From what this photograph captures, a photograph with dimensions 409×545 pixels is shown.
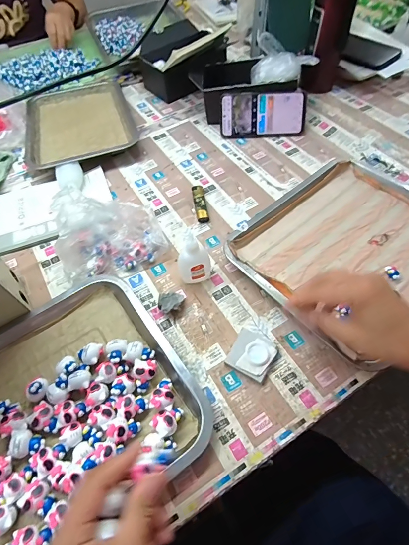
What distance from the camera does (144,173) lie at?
578mm

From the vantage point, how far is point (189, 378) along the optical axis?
1.135 feet

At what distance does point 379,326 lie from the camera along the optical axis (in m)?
0.269

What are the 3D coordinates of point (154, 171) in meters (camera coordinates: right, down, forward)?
(-0.093, -0.187, 0.580)

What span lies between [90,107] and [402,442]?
1.204 m

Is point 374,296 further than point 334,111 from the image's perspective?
No

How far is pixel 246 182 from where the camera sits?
0.553m

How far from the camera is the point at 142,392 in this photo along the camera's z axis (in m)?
0.354

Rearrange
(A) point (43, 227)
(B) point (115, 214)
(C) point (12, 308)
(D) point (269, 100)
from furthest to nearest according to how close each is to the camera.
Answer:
(D) point (269, 100) → (A) point (43, 227) → (B) point (115, 214) → (C) point (12, 308)

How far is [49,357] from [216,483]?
24.1 centimetres

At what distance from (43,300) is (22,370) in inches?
3.86

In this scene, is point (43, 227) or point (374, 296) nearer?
point (374, 296)

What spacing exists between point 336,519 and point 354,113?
65.2 cm

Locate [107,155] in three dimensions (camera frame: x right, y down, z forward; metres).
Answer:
(-0.185, -0.223, 0.595)

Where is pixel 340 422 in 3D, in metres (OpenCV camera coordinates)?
(0.403, 0.445, 0.926)

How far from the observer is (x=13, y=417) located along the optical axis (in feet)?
1.085

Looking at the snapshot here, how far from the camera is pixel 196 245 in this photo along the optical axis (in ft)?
1.276

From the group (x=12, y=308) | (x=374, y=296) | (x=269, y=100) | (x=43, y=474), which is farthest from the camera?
(x=269, y=100)

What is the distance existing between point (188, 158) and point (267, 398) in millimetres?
447

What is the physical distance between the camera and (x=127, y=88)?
0.740 metres

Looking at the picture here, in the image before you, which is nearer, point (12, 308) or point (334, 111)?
point (12, 308)

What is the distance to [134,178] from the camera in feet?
1.870

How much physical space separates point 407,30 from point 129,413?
924 mm
